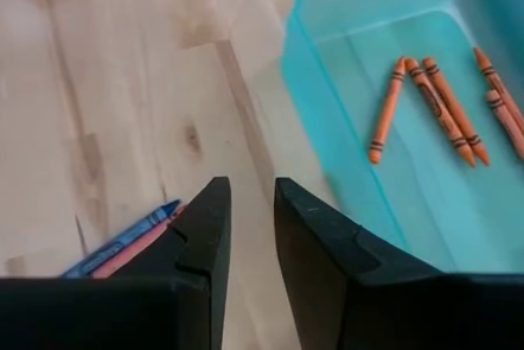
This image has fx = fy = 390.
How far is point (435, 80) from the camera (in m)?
0.294
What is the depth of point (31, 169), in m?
0.241
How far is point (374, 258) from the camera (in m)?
0.064
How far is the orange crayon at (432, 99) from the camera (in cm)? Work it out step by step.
Physical span ≈ 9.3 cm
Edges: (407, 59), (474, 166)
Span in pixels = √((474 - 407)² + (166 - 59)²) = 126 px
Depth = focal length × physical span / span in pixels = 390 × 9.3 / 126 = 28.8 cm
